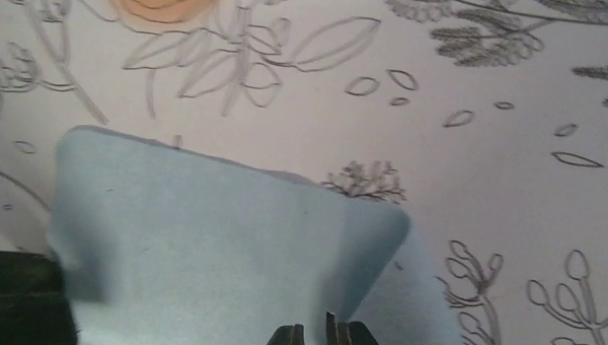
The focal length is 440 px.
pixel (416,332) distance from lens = 99 mm.
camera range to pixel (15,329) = 94 mm.
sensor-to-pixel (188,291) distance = 116 mm.
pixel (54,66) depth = 119 mm.
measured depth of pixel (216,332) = 116 mm.
